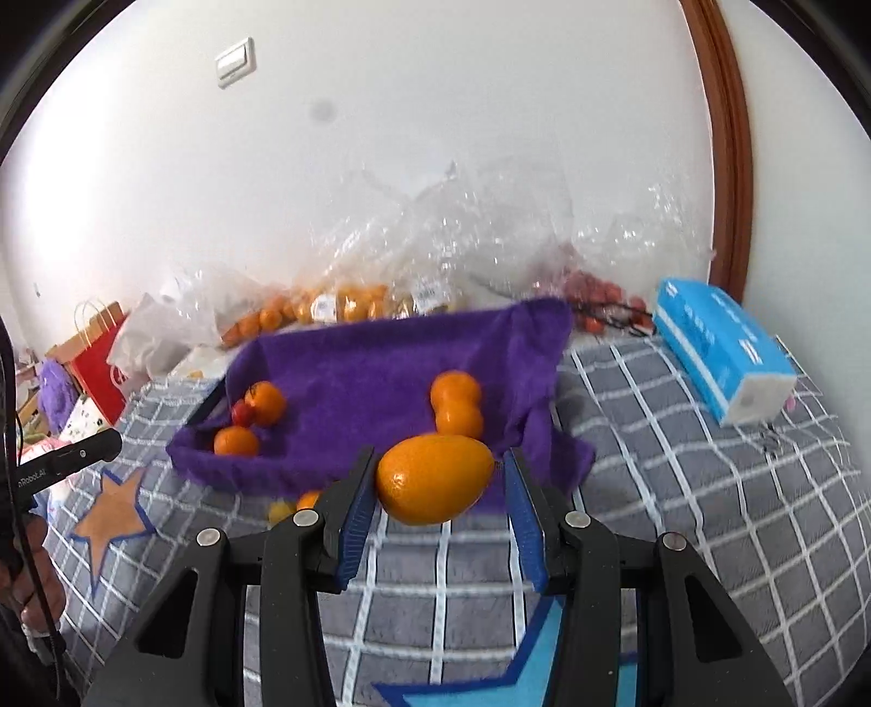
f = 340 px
Does the large orange located at 430,477 fit in 7 cm of space side to side? Answer yes or no. Yes.
Which lies at a shorter distance from the camera: the grey checked cover located at 440,605 or the large orange located at 430,477? From the camera's viewpoint, the closer of the grey checked cover located at 440,605 and the large orange located at 430,477 is the large orange.
Please compute the straight-line distance between the large orange located at 430,477 and the grey checked cover located at 440,605. The large orange located at 430,477 and the grey checked cover located at 440,605 are 10.8 cm apart.
